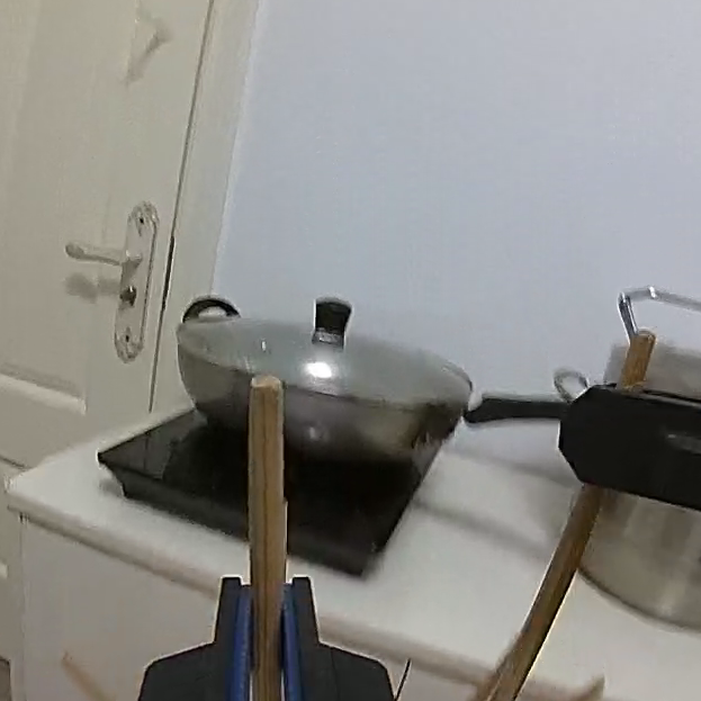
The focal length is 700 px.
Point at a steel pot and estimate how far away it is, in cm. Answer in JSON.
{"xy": [370, 400], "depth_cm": 60.1}
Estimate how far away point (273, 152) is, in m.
0.95
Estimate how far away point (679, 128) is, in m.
0.73
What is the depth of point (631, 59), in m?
0.73
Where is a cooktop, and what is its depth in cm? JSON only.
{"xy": [182, 466], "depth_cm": 64.8}
